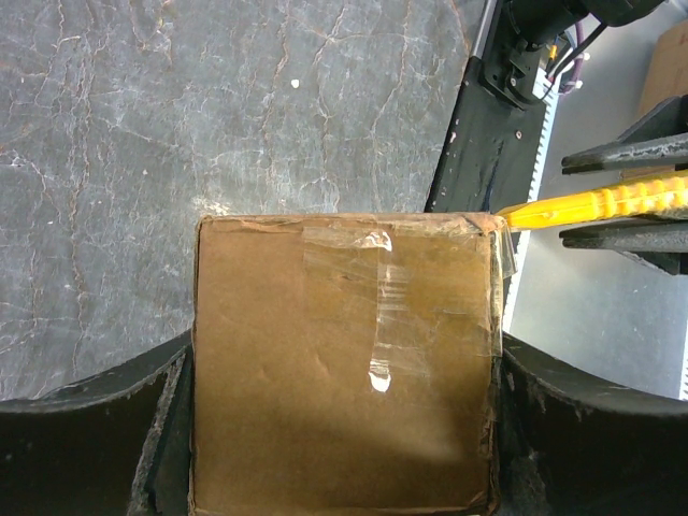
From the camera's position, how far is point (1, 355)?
0.24 meters

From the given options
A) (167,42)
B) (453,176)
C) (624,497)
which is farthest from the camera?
(453,176)

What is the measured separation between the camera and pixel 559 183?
478mm

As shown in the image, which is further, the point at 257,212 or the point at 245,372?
the point at 257,212

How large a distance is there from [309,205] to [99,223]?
5.70 inches

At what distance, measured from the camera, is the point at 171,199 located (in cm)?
28.5

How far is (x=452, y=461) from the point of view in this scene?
9.4cm

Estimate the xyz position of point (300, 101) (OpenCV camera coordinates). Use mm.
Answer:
(-40, -126, 336)

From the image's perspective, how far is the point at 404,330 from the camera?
94 millimetres

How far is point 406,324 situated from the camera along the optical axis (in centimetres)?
9.4

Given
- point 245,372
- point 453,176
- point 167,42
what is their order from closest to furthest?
1. point 245,372
2. point 167,42
3. point 453,176

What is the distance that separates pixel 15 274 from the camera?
0.24 m

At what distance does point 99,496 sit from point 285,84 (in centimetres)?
31.9

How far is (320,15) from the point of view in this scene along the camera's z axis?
35.2 cm

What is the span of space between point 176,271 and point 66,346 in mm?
77

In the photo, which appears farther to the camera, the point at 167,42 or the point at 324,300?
the point at 167,42

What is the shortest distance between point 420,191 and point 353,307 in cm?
30.8

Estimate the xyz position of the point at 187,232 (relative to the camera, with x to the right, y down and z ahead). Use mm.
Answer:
(-111, -18, 288)

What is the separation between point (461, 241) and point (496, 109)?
39.6 cm

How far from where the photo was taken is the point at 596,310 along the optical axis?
0.49m

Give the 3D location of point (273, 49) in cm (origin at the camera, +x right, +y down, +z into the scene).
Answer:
(-6.0, -16.4, 32.9)

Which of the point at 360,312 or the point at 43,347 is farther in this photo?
the point at 43,347

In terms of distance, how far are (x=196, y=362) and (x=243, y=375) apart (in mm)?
11
